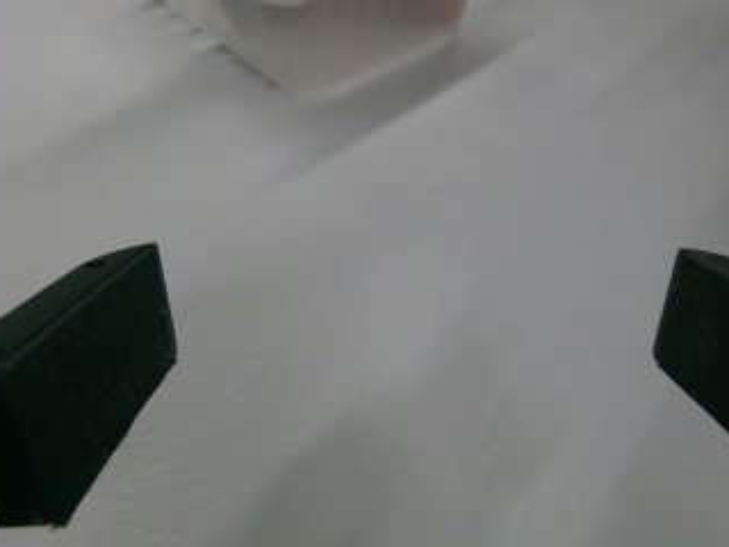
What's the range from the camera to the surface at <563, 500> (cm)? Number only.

13.8

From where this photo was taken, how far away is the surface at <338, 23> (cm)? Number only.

22.6

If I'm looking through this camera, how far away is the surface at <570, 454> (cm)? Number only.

14.6

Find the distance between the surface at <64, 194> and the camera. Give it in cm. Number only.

21.1

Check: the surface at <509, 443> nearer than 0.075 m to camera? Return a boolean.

false

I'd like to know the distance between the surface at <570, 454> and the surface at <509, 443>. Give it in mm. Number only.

18

